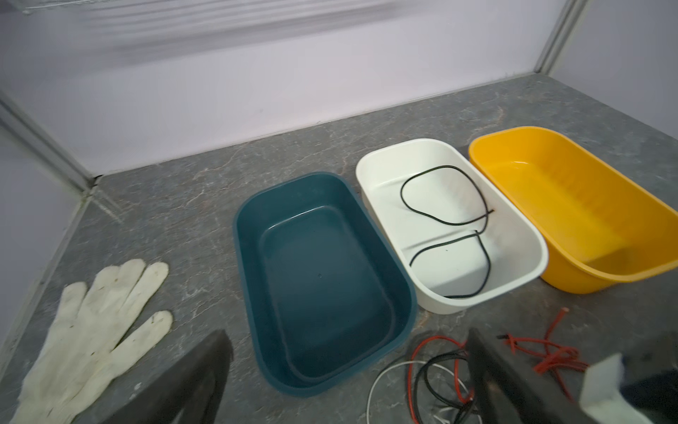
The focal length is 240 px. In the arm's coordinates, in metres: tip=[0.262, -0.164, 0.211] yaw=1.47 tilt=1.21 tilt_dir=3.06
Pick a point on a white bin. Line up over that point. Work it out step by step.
White bin: at (448, 270)
Where the gripper would land: (351, 405)
Gap right in the picture ≈ 0.133 m
Gap up in the picture ≈ 0.132 m
Picture right, in the arm's axes = (cos(yaw), sin(yaw)) = (cos(1.47), sin(1.47)) = (0.101, 0.995)
Picture up, in the arm's axes = (-sin(yaw), cos(yaw)) = (-0.995, 0.101)
Move = gap right * picture right + gap up * picture up = 0.133 * (0.101, 0.995) + 0.132 * (-0.995, 0.101) = (-0.118, 0.146) m
New position = tip + move = (0.262, -0.164) + (-0.118, 0.146) = (0.144, -0.018) m
Length of the move = sqrt((-0.118)^2 + 0.146^2) = 0.188 m
Lined up before moving (within 0.02 m)? 0.188 >= 0.02, so no
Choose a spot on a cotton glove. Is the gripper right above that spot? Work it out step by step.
Cotton glove: at (81, 359)
Where the gripper would land: (351, 405)
Gap right in the picture ≈ -0.312 m
Gap up in the picture ≈ 0.042 m
Picture right, in the arm's axes = (cos(yaw), sin(yaw)) = (cos(1.47), sin(1.47)) = (0.101, 0.995)
Picture up, in the arm's axes = (-sin(yaw), cos(yaw)) = (-0.995, 0.101)
Move = gap right * picture right + gap up * picture up = -0.312 * (0.101, 0.995) + 0.042 * (-0.995, 0.101) = (-0.073, -0.306) m
New position = tip + move = (0.262, -0.164) + (-0.073, -0.306) = (0.189, -0.470) m
Length of the move = sqrt((-0.073)^2 + (-0.306)^2) = 0.315 m
Lined up (within 0.02 m)? 0.315 >= 0.02, so no
